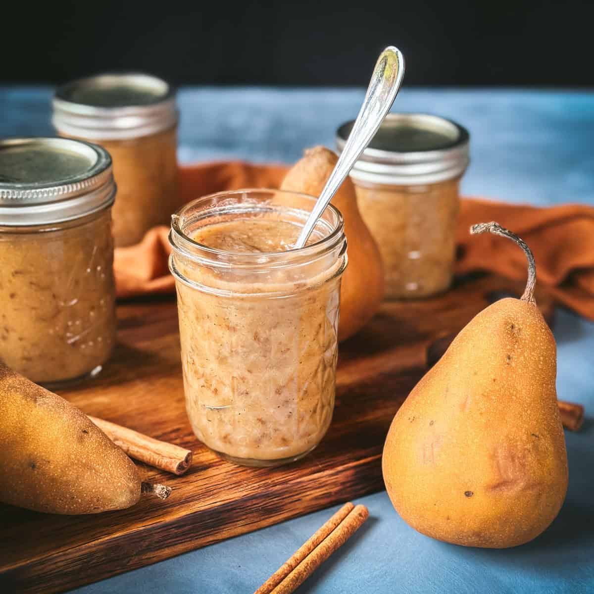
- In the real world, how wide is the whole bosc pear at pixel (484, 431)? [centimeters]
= 6.9
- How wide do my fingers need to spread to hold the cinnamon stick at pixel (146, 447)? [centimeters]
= 1.1
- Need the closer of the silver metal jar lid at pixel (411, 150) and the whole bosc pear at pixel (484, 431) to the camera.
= whole bosc pear
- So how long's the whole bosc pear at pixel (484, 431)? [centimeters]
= 12.3
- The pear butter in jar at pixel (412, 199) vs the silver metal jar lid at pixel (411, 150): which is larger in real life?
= pear butter in jar
